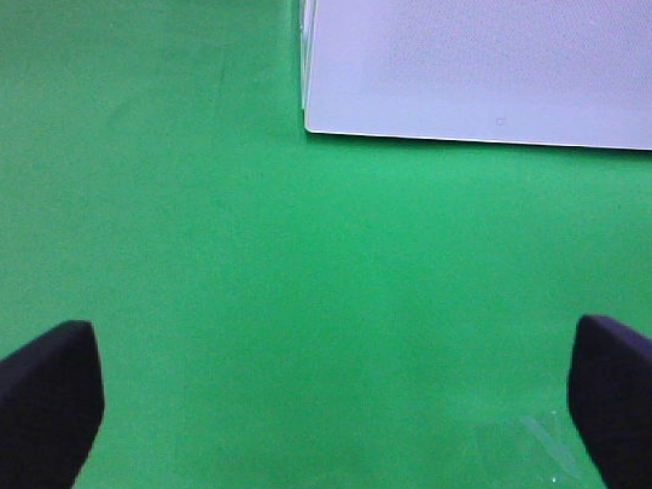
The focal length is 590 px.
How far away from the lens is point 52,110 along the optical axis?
1.731 ft

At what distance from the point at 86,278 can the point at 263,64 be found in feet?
0.920

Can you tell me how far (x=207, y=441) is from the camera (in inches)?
14.14

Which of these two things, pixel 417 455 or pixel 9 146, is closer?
pixel 417 455

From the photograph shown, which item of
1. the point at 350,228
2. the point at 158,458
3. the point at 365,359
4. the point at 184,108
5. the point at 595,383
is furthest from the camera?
the point at 184,108

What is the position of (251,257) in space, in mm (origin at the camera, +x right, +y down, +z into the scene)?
(-55, 10, 441)

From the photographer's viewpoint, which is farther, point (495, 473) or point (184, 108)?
point (184, 108)

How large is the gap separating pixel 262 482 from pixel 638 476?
0.909 ft

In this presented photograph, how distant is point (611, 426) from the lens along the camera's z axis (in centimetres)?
10.8

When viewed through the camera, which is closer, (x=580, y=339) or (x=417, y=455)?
(x=580, y=339)

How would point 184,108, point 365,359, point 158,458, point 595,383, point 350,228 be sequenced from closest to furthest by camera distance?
point 595,383 < point 158,458 < point 365,359 < point 350,228 < point 184,108

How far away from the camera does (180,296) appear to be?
16.45 inches

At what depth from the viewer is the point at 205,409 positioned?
0.370m

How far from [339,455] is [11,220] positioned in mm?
295

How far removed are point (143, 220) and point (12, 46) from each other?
10.62 inches

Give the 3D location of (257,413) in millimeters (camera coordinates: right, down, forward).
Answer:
(-41, 102, 370)

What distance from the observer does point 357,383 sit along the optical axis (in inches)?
15.16

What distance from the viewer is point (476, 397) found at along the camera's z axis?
0.384 m

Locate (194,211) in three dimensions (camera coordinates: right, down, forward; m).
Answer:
(-0.102, -0.026, 0.466)

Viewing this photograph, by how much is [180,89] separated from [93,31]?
0.132 meters

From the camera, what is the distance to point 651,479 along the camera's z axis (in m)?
0.097

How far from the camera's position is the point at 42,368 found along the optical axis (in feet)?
0.329

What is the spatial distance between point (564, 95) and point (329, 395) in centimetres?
31.0
